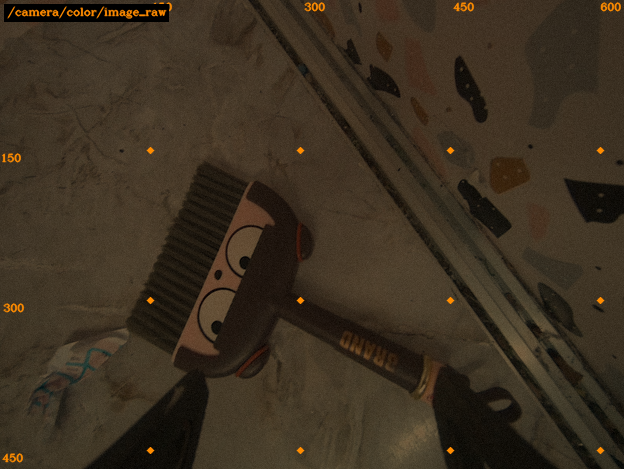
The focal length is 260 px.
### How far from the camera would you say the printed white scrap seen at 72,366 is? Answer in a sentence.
It's about 23.2 cm away.

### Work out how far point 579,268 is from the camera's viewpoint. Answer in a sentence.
I'd say 17.7 cm.

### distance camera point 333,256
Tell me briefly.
Roughly 22.1 cm.

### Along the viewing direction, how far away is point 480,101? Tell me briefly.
Roughly 17.3 cm.

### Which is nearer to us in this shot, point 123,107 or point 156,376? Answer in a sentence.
That's point 156,376.

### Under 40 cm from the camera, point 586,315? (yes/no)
Yes

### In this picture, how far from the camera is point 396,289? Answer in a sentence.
It's 20.9 cm away.

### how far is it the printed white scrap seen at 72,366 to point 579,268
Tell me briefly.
Straight line: 40.3 cm.

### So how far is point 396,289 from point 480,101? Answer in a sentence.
I get 13.9 cm.

